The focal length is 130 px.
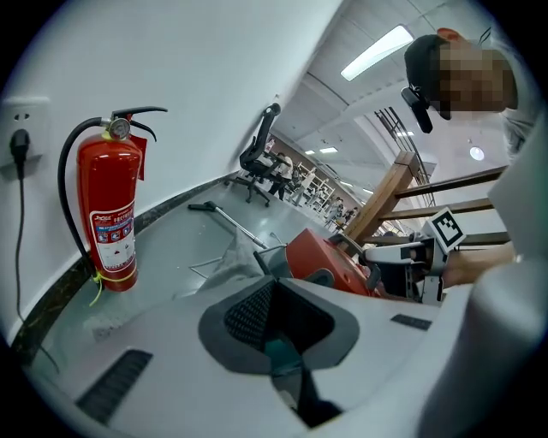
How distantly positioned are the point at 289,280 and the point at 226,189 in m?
1.484

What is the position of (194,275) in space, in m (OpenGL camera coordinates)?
(-0.314, -0.238, -0.443)

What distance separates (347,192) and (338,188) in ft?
1.477

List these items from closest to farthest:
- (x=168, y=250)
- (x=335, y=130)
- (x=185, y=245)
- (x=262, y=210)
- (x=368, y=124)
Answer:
(x=168, y=250) < (x=185, y=245) < (x=262, y=210) < (x=368, y=124) < (x=335, y=130)

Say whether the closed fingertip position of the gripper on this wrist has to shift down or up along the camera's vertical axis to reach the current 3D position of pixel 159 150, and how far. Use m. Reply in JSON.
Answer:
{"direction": "up", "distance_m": 0.279}

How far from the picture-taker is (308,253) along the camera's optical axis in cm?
20.0

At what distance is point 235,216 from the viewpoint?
3.452 feet

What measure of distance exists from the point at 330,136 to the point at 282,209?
3.540 meters

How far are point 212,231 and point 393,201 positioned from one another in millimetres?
1291

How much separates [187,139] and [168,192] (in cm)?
26.7

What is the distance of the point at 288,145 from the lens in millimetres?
5204

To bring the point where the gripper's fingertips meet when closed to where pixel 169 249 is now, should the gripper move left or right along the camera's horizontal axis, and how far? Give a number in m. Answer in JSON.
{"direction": "left", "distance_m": 0.450}

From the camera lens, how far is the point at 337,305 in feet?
0.202

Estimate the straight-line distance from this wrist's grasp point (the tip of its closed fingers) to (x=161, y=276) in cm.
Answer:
49.8

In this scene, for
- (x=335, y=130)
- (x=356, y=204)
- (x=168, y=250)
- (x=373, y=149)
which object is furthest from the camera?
(x=356, y=204)

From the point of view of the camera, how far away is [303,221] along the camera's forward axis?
8.136 ft

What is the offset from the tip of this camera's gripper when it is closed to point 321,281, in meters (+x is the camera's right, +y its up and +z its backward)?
(0.048, -0.024, -0.026)

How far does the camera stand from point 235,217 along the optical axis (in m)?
1.041

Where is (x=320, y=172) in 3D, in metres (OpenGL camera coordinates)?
(2.015, 1.850, -5.177)

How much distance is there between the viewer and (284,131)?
5088mm

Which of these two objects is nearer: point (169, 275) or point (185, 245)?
point (169, 275)

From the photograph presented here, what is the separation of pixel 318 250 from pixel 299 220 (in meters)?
2.186

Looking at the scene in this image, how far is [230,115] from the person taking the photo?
26.65 inches

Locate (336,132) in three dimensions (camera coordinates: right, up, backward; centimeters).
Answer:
(195.0, 260.4, -337.9)

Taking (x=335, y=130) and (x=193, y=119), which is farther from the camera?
(x=335, y=130)

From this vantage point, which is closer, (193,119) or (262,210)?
(193,119)

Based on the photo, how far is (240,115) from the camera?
793mm
